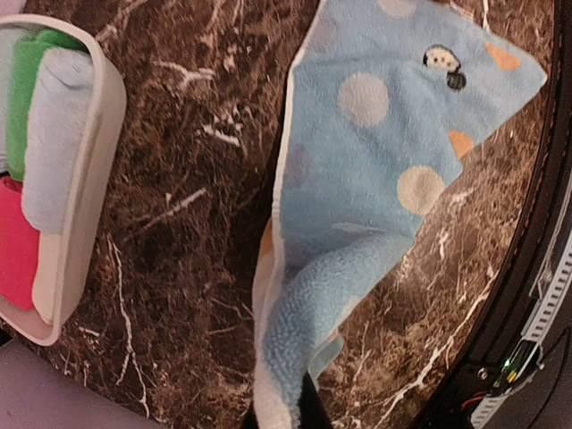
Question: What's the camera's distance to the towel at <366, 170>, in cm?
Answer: The camera is 26 cm from the towel at <366, 170>.

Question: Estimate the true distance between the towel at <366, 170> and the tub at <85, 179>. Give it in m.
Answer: Somewhere around 0.25 m.

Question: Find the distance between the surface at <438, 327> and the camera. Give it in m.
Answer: 0.29 m from the camera.

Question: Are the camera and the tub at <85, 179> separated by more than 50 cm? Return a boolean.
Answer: False

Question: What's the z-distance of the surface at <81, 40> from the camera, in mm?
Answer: 194 mm from the camera.

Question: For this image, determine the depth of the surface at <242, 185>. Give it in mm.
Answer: The surface at <242, 185> sits about 283 mm away.

